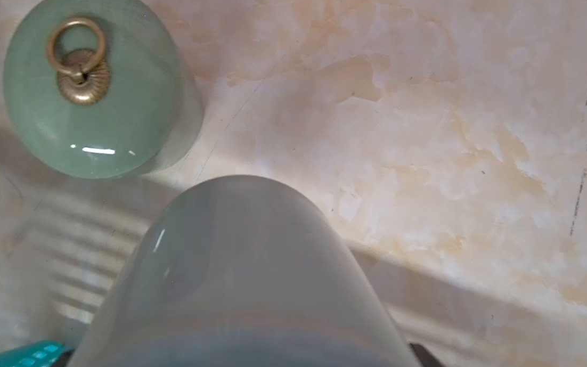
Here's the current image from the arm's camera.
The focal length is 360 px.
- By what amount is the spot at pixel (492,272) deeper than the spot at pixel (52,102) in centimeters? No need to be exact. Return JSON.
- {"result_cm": 13}
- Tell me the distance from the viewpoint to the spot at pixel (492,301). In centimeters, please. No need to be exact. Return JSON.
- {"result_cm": 27}
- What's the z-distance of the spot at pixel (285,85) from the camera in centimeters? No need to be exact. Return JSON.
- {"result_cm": 24}
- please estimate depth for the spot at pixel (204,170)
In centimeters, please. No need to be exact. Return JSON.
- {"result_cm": 24}
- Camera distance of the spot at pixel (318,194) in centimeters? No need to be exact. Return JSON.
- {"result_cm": 25}
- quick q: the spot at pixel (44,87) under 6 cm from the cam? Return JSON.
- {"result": false}
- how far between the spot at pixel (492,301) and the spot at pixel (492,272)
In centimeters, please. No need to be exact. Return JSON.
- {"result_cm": 2}
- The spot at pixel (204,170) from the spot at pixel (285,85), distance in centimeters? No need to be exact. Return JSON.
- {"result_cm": 8}
